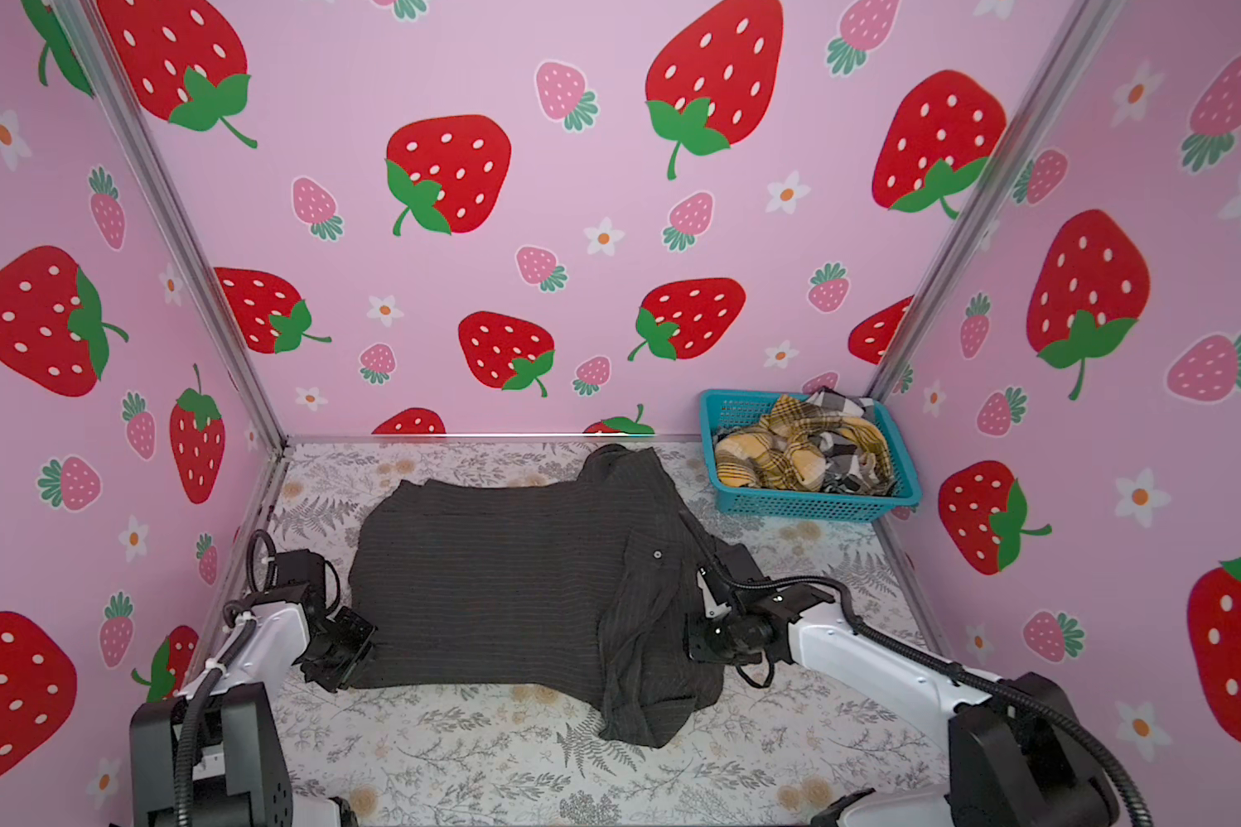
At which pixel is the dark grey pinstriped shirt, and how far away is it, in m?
(591, 591), 0.932 m
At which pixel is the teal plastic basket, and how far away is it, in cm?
(719, 409), 119.0 cm
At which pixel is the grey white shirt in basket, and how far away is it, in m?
(845, 468), 1.021 m
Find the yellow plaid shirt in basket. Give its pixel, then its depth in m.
(781, 450), 1.078 m
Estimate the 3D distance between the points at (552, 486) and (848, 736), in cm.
62.3
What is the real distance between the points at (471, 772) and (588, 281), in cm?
78.2
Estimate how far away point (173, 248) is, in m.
0.917
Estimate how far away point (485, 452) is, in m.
1.214
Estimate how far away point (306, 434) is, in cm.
126.2
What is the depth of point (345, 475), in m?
1.178
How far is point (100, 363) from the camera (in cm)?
77.5
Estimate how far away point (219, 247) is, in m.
0.956
